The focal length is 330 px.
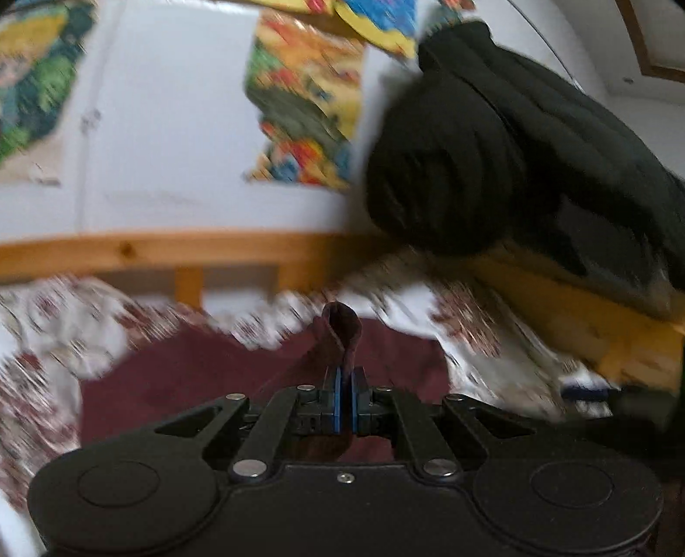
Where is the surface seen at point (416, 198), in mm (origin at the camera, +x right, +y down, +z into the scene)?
(99, -109, 427)

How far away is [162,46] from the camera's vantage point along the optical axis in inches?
15.24

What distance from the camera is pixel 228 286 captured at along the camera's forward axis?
1.770 feet

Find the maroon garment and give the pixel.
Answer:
(338,331)

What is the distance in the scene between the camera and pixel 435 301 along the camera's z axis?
20.75 inches

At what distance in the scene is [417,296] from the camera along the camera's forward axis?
541mm

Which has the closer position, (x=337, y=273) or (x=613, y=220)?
(x=613, y=220)

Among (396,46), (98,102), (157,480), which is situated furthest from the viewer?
(396,46)

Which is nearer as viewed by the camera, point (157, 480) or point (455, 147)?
point (157, 480)

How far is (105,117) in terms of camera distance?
0.38 meters

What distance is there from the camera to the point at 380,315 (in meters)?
0.53

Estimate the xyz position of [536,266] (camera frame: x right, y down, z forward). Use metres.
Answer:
(0.372, -0.028, 0.550)

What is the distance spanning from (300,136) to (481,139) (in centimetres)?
34.5

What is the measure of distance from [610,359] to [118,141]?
92.5 centimetres

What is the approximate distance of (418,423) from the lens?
7.8 cm

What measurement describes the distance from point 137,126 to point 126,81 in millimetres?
88

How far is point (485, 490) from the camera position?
0.05m

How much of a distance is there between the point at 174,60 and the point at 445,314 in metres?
0.63
